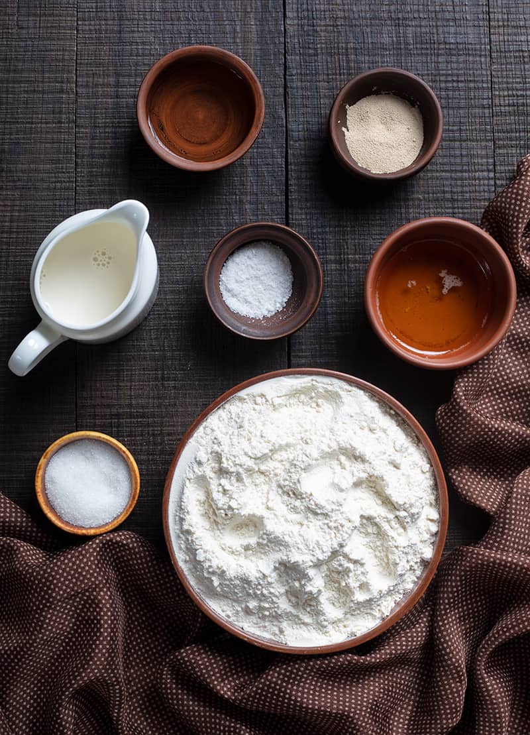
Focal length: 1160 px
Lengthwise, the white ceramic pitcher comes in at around 13.6 cm.
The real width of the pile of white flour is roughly 17.8 cm.
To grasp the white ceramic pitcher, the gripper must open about 8.3 cm.
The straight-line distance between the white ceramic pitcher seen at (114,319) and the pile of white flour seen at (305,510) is 17.9 cm.
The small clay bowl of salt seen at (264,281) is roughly 8.4 cm across.
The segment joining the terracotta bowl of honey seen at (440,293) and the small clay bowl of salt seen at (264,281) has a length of 12.5 cm.
